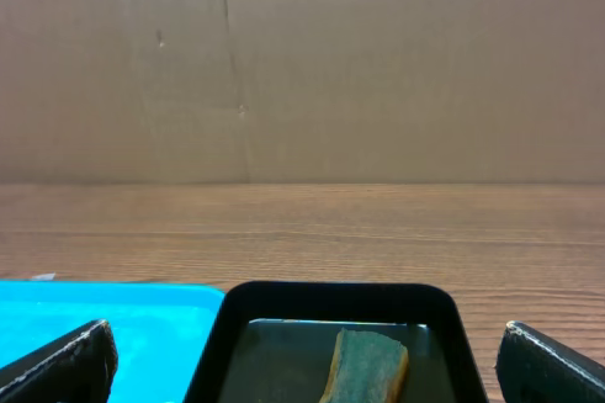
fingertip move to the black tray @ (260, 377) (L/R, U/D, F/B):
0.035 metres to the left / 0.183 metres down / 0.148 metres forward
